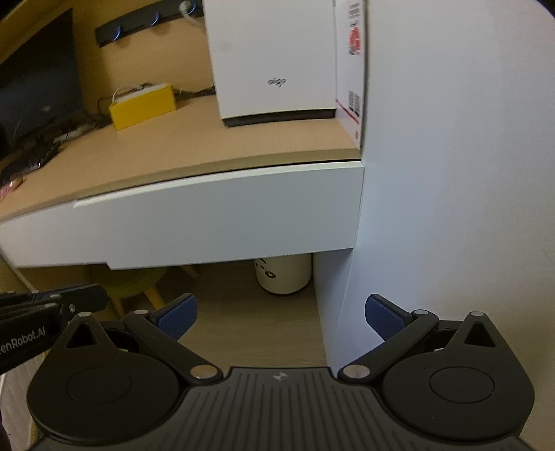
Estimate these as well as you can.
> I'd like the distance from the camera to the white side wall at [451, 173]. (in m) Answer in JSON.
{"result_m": 0.158}
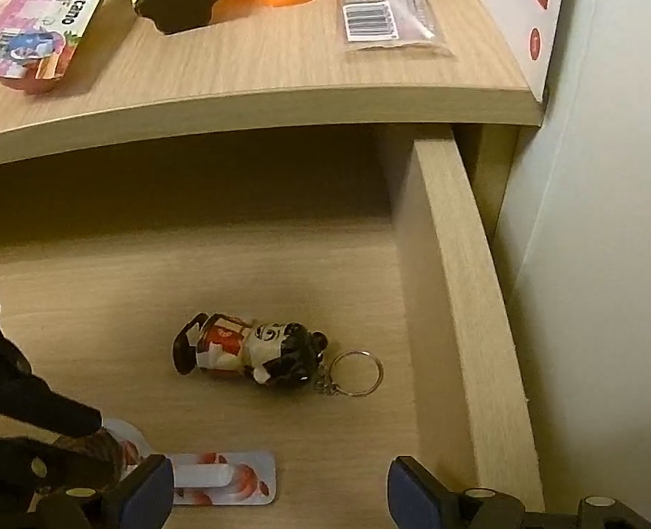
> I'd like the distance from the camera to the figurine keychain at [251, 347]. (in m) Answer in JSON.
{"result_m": 0.241}
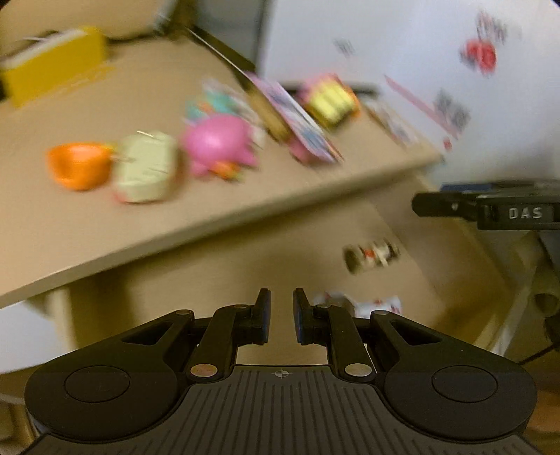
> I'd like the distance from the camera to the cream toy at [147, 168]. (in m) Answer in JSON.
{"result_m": 0.163}
